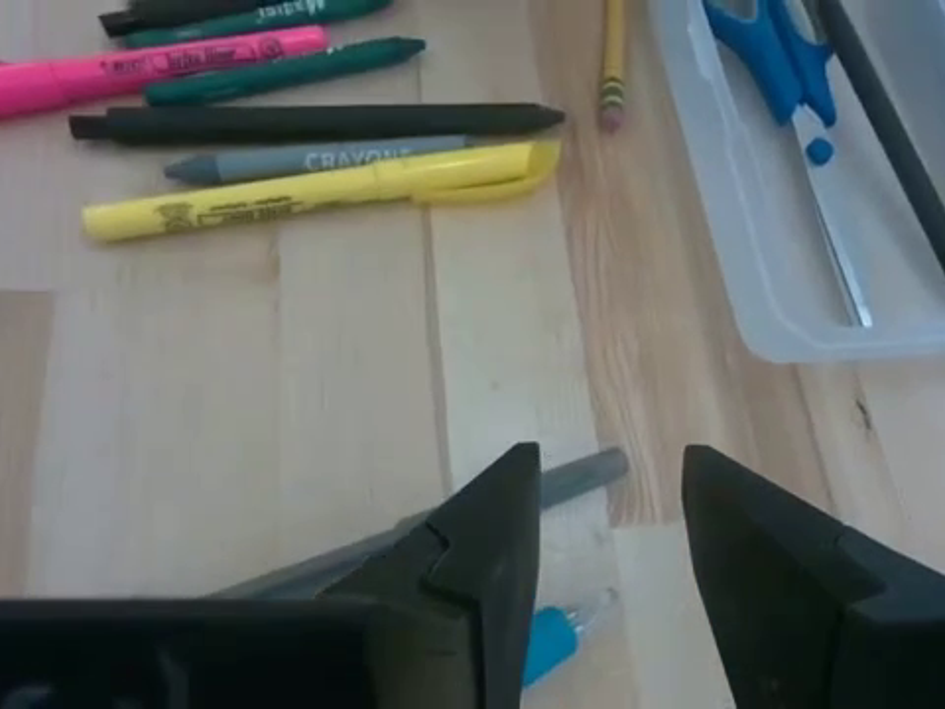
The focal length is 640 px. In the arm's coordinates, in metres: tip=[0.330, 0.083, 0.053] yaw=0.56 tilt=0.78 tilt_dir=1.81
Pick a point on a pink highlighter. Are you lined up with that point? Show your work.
Pink highlighter: at (109, 83)
Spot straight below the gripper: (515, 521)
Gap right in the picture ~ -0.121 m
Gap up in the picture ~ 0.115 m
Picture right, in the arm's axes = (cos(yaw), sin(yaw)) = (cos(0.56), sin(0.56)) = (0.847, 0.531)
Picture up, in the arm's axes = (-sin(yaw), cos(yaw)) = (-0.531, 0.847)
Move = gap right * picture right + gap up * picture up = -0.121 * (0.847, 0.531) + 0.115 * (-0.531, 0.847) = (-0.164, 0.033) m
Goal = tip + move = (0.330, 0.083) + (-0.164, 0.033) = (0.166, 0.116) m
Distance to move = sqrt((-0.164)**2 + 0.033**2) = 0.167 m
Lined up (within 0.02 m)? 0.167 >= 0.02, so no
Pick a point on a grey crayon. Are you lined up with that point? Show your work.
Grey crayon: at (571, 475)
Spot straight below the gripper: (515, 521)
Gap right in the picture ~ 0.016 m
Gap up in the picture ~ 0.012 m
Picture right, in the arm's axes = (cos(yaw), sin(yaw)) = (cos(0.56), sin(0.56)) = (0.847, 0.531)
Picture up, in the arm's axes = (-sin(yaw), cos(yaw)) = (-0.531, 0.847)
Move = gap right * picture right + gap up * picture up = 0.016 * (0.847, 0.531) + 0.012 * (-0.531, 0.847) = (0.007, 0.019) m
Goal = tip + move = (0.330, 0.083) + (0.007, 0.019) = (0.337, 0.102) m
Distance to move = sqrt(0.007**2 + 0.019**2) = 0.02025 m
Lined up (within 0.02 m)? 0.02025 >= 0.02, so no
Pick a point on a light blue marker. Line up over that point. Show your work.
Light blue marker: at (556, 641)
Spot straight below the gripper: (515, 521)
Gap right in the picture ~ 0.010 m
Gap up in the picture ~ -0.030 m
Picture right, in the arm's axes = (cos(yaw), sin(yaw)) = (cos(0.56), sin(0.56)) = (0.847, 0.531)
Picture up, in the arm's axes = (-sin(yaw), cos(yaw)) = (-0.531, 0.847)
Move = gap right * picture right + gap up * picture up = 0.010 * (0.847, 0.531) + (-0.030) * (-0.531, 0.847) = (0.024, -0.020) m
Goal = tip + move = (0.330, 0.083) + (0.024, -0.020) = (0.354, 0.063) m
Distance to move = sqrt(0.024**2 + (-0.020)**2) = 0.031 m
Lined up before the move (within 0.02 m)? 0.031 >= 0.02, so no
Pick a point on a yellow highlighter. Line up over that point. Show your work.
Yellow highlighter: at (325, 192)
Spot straight below the gripper: (515, 521)
Gap right in the picture ~ -0.059 m
Gap up in the picture ~ 0.090 m
Picture right, in the arm's axes = (cos(yaw), sin(yaw)) = (cos(0.56), sin(0.56)) = (0.847, 0.531)
Picture up, in the arm's axes = (-sin(yaw), cos(yaw)) = (-0.531, 0.847)
Move = gap right * picture right + gap up * picture up = -0.059 * (0.847, 0.531) + 0.090 * (-0.531, 0.847) = (-0.098, 0.045) m
Goal = tip + move = (0.330, 0.083) + (-0.098, 0.045) = (0.232, 0.128) m
Distance to move = sqrt((-0.098)**2 + 0.045**2) = 0.108 m
Lined up before the move (within 0.02 m)? 0.108 >= 0.02, so no
